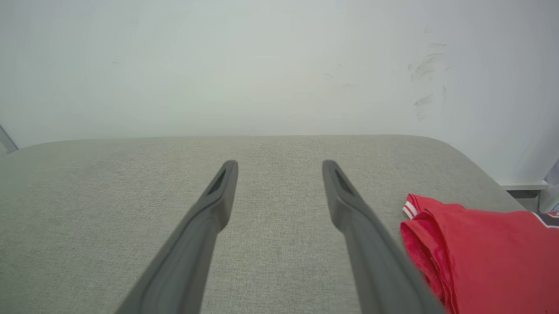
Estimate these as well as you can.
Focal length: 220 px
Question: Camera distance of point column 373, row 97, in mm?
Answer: about 593 mm

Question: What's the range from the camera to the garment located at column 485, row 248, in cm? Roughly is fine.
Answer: about 20 cm

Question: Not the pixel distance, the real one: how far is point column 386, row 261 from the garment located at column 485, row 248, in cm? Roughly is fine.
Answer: about 22 cm

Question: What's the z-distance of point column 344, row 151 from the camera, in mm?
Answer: about 412 mm

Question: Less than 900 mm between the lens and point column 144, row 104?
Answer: yes

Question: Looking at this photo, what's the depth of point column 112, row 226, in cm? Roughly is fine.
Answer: about 27 cm

